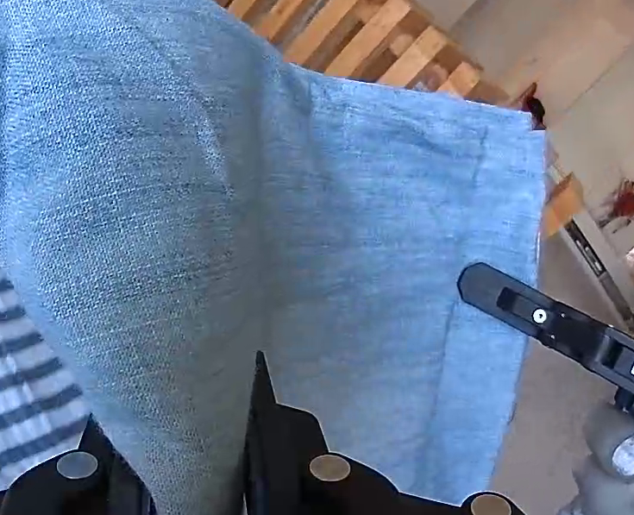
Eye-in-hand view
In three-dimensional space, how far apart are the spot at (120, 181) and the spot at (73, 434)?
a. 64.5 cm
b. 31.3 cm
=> b.
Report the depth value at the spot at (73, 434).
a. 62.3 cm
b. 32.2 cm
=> b.
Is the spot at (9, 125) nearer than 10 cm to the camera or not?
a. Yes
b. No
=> a.
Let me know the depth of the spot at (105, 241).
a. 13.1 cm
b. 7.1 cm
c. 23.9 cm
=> b.
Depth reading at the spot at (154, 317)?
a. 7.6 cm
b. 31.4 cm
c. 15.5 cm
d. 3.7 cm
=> a.
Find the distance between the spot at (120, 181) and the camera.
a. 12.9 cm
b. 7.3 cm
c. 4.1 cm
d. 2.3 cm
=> b.
